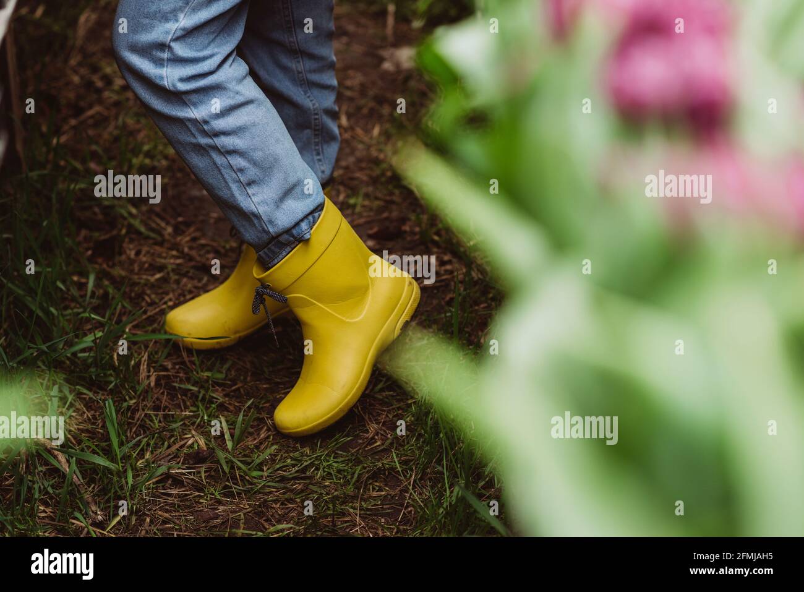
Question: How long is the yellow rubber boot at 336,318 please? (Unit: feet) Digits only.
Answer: 0.8

